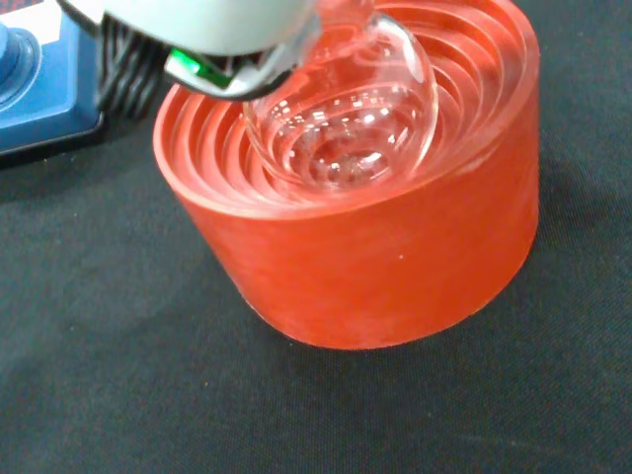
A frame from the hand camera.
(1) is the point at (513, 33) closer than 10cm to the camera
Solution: no
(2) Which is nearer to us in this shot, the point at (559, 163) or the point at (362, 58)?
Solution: the point at (362, 58)
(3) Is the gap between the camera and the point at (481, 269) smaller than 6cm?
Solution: no
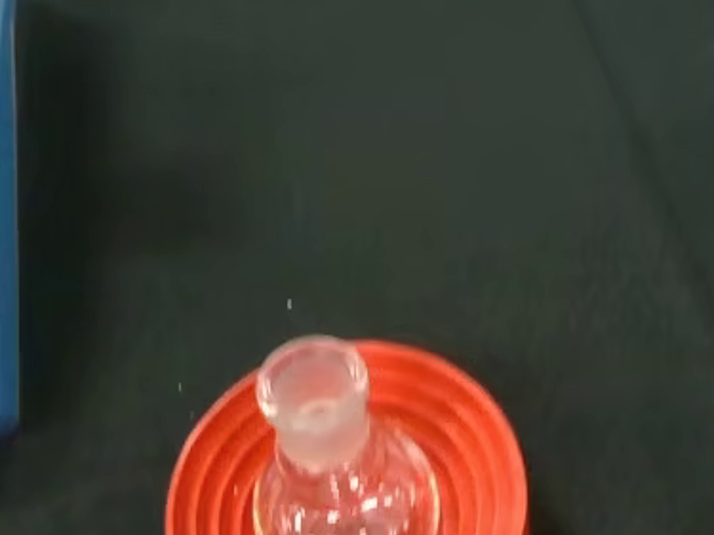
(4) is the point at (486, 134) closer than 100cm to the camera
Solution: yes
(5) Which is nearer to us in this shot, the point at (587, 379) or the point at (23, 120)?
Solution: the point at (587, 379)
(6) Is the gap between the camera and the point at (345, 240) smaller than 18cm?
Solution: no
